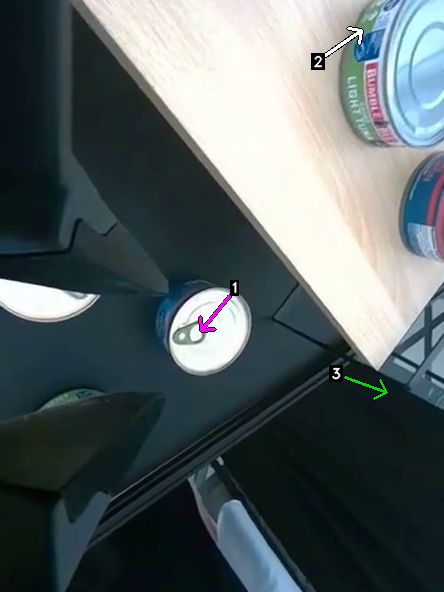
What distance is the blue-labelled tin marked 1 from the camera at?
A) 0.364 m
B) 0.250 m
A
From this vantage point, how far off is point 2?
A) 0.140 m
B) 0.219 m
B
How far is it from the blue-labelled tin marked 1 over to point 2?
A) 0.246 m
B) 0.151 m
A
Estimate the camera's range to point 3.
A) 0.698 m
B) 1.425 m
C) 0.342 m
B
